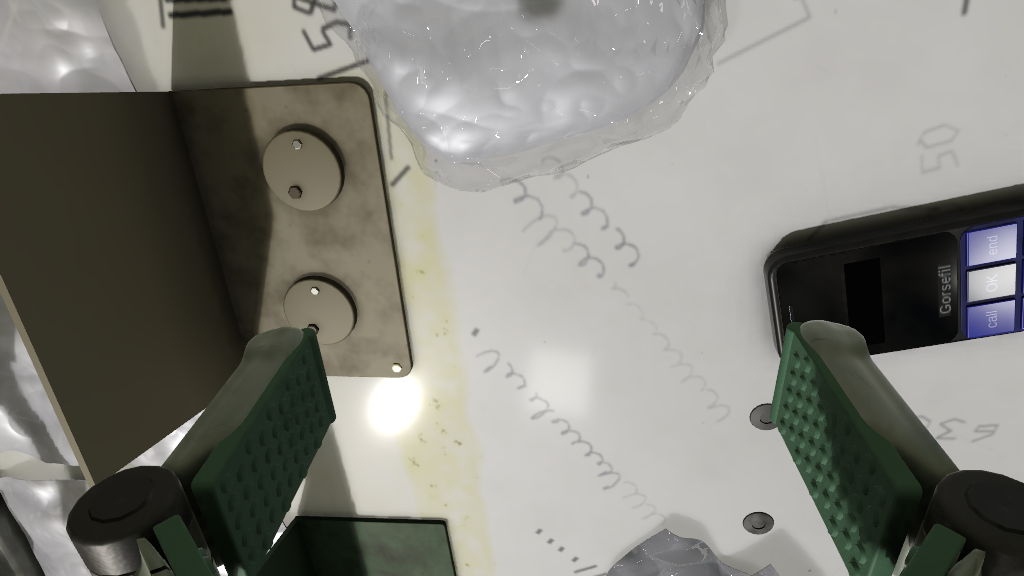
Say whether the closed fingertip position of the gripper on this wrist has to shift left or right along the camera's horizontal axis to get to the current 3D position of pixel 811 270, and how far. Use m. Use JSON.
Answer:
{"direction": "right", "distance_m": 0.103}

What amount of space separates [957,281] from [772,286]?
0.206 feet

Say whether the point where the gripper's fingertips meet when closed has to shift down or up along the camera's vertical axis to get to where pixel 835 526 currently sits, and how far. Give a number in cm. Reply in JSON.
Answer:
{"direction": "down", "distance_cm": 2.3}

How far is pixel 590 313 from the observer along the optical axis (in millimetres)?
263

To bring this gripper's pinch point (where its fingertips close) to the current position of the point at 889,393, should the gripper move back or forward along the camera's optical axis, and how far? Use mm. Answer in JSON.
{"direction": "back", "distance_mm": 30}

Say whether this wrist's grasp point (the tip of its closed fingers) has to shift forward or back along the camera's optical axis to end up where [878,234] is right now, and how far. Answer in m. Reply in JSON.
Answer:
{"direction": "forward", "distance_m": 0.091}

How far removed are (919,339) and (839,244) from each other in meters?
0.05

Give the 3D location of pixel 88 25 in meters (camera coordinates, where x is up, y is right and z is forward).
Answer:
(0.097, -0.156, 0.230)

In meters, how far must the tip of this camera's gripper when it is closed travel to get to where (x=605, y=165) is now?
0.12

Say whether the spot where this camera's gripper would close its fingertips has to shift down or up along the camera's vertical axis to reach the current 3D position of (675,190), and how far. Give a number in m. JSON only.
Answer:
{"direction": "up", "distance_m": 0.054}

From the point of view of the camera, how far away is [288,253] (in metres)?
0.27

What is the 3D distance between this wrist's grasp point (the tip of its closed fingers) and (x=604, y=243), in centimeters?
12.3

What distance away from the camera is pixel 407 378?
0.956ft

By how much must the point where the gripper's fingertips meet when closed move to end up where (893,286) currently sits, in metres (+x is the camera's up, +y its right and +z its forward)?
(0.018, 0.132, 0.093)

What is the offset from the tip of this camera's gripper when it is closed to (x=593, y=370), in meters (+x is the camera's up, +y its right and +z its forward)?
(-0.019, 0.029, 0.140)

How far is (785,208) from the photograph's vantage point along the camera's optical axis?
0.23 m

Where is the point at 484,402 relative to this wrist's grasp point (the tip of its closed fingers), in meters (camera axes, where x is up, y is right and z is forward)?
(-0.036, -0.020, 0.156)

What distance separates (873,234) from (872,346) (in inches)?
1.74

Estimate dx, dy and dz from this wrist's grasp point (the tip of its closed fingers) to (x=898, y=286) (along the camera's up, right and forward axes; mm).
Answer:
(18, 134, 93)

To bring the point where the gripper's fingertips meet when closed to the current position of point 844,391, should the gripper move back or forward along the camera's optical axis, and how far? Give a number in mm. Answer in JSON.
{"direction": "back", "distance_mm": 30}
